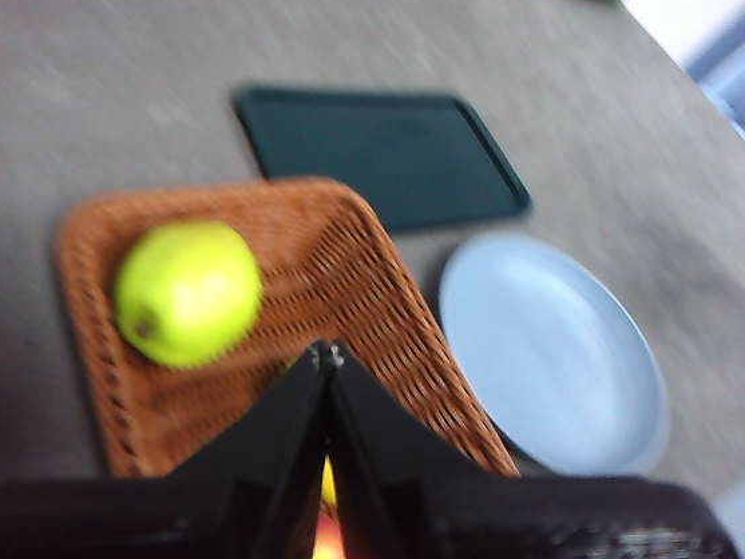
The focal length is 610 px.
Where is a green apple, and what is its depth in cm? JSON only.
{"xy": [187, 284], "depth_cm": 29.6}
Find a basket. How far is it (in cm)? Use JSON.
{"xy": [336, 277], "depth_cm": 41.1}
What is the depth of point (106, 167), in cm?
41.9
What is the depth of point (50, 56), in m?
0.459
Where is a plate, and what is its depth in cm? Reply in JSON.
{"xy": [559, 364], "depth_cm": 48.2}
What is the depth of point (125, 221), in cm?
33.2
